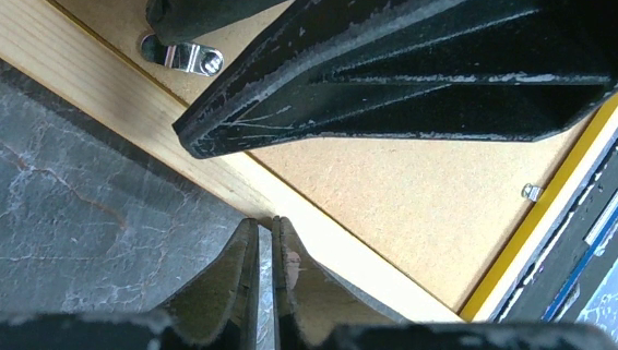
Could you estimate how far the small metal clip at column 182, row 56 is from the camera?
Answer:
12.2 cm.
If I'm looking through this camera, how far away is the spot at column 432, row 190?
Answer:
21.1 cm.
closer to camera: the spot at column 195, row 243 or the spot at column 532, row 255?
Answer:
The spot at column 195, row 243.
